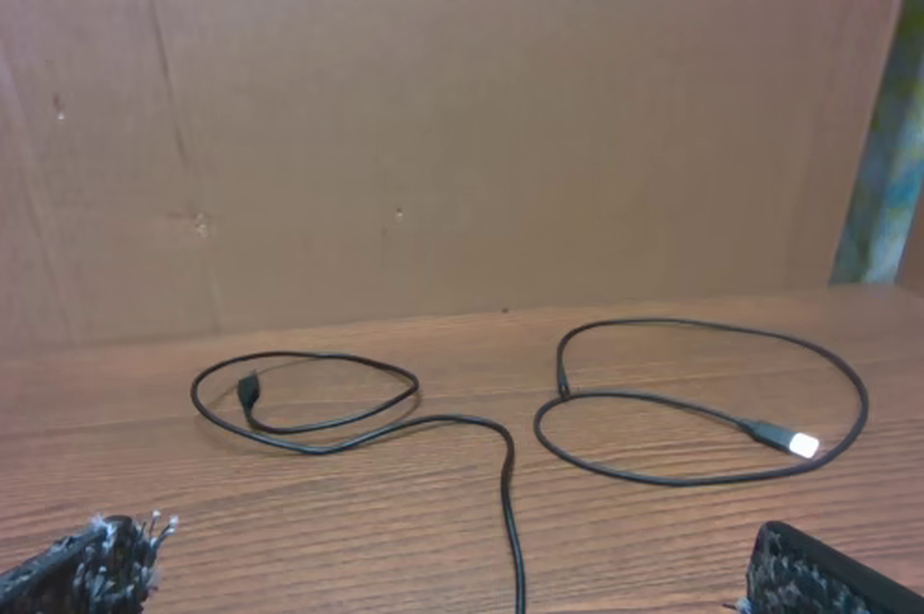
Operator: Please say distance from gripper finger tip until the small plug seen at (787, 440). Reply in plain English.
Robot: Roughly 388 mm.
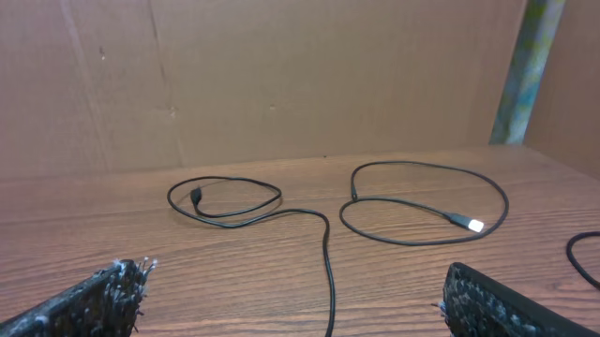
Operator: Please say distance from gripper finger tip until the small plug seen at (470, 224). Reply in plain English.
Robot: Roughly 392 mm.
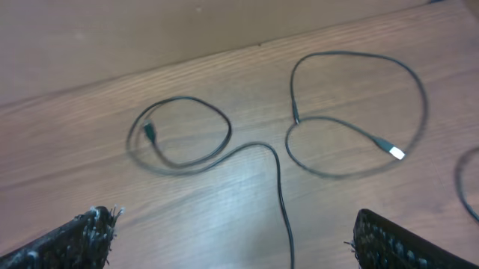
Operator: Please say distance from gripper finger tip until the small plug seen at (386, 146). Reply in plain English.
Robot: Roughly 392 mm.
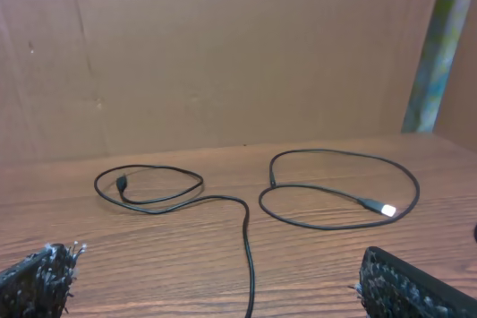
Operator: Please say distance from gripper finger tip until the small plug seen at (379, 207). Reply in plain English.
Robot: Roughly 390 mm.
